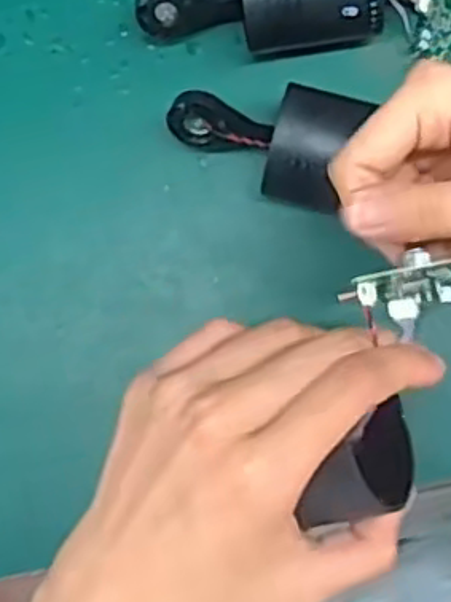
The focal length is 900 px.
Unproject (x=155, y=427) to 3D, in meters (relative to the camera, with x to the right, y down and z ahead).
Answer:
(-0.021, 0.038, 0.285)

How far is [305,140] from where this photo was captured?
1.272 ft

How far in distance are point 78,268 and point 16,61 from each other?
11.2 cm

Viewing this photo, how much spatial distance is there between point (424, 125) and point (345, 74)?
0.17 meters

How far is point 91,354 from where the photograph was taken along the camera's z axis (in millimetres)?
447

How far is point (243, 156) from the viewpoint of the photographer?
0.44m

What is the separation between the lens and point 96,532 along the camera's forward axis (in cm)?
29.7

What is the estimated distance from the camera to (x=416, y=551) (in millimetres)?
384

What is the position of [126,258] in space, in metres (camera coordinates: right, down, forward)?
(-0.049, -0.022, 0.448)

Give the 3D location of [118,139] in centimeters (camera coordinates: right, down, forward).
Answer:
(-5.4, -8.2, 44.7)

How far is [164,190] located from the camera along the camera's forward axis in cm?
44.5

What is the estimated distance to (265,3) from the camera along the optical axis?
0.40m

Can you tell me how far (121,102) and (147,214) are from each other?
0.06 m

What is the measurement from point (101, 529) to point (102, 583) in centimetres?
1.6

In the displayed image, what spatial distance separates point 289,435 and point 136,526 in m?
0.06

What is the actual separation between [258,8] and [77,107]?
0.11m

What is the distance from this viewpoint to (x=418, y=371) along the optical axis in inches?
11.03

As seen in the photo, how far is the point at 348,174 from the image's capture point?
0.959 feet
